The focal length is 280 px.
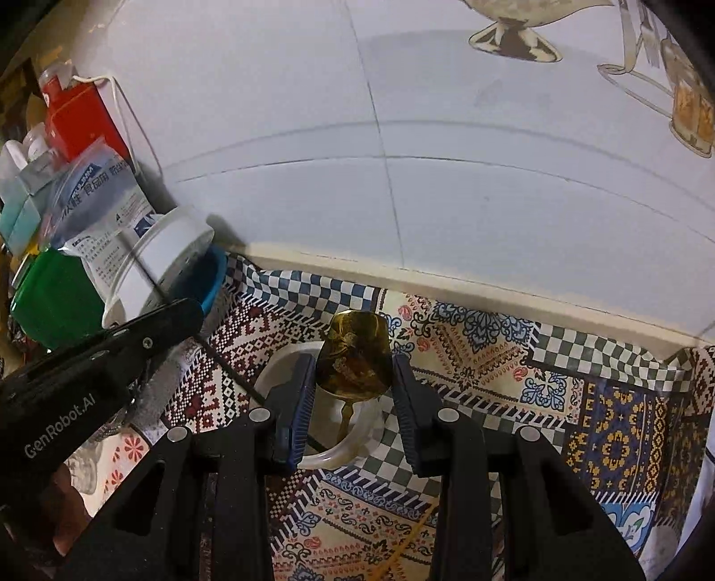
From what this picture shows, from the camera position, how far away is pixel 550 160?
0.131 meters

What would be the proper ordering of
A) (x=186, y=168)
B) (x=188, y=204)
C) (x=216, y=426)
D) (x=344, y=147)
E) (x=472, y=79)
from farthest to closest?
(x=188, y=204)
(x=186, y=168)
(x=216, y=426)
(x=344, y=147)
(x=472, y=79)

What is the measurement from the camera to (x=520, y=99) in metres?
0.111

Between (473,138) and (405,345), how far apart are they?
20.7cm

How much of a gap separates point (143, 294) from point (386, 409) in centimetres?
27.4

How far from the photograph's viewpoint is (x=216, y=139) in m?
0.236

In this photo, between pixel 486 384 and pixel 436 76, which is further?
pixel 486 384

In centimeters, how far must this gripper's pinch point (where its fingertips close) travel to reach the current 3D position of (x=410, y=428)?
5.6

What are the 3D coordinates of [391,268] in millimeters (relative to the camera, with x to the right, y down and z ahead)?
(45, -28, 294)

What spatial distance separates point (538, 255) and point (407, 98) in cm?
16.4

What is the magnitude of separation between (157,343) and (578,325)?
33.4 cm

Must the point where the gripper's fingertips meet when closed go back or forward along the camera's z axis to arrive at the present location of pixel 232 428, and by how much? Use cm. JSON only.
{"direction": "back", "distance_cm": 5.9}

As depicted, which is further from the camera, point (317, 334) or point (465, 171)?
point (317, 334)

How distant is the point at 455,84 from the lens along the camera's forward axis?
124 mm

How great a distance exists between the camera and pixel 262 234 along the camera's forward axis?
0.349m

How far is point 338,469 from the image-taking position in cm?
21.7

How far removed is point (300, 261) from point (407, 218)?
6.18 inches

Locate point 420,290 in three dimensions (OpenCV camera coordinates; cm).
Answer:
(7.3, -0.5, 28.1)

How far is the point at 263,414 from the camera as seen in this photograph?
0.254 feet

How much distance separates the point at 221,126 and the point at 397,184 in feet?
0.612

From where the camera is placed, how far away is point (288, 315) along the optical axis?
13.49 inches

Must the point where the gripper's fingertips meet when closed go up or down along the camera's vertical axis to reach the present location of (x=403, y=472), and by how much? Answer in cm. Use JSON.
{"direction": "down", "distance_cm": 11.9}

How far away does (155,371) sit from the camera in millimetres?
301

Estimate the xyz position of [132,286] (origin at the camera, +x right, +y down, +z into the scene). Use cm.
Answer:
(-23.0, -1.0, 22.4)

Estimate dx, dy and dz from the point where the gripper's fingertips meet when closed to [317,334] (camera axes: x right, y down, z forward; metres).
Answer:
(-0.038, 0.009, 0.184)

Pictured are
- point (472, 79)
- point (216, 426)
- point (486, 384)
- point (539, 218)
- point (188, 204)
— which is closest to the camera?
point (472, 79)

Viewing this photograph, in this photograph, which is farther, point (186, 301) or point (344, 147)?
point (344, 147)
